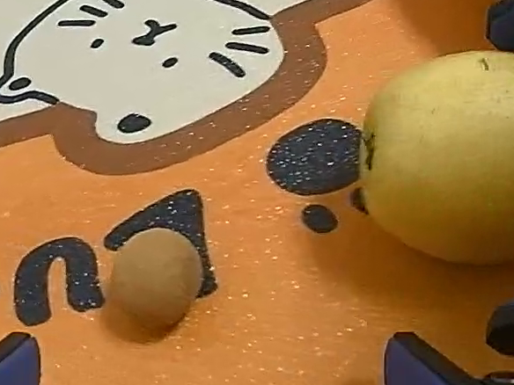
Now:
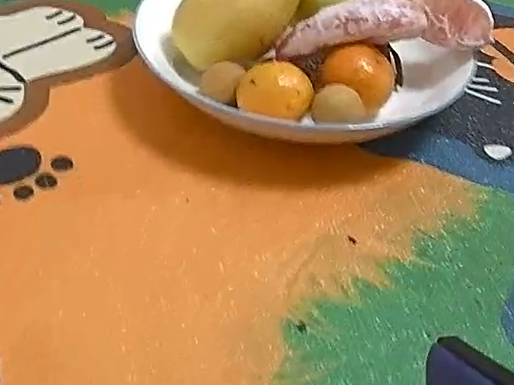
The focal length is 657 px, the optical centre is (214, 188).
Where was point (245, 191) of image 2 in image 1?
out of view
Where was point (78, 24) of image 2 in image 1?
out of view
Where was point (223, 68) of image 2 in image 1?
out of view
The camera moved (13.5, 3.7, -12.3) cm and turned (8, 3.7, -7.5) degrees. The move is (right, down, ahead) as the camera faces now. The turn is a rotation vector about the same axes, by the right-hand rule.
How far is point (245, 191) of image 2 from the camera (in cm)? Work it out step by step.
Match in image 1: out of view, so can't triangulate
Depth: about 33.9 cm
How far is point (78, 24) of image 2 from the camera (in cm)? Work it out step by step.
Match in image 1: out of view, so can't triangulate
Depth: about 46.5 cm
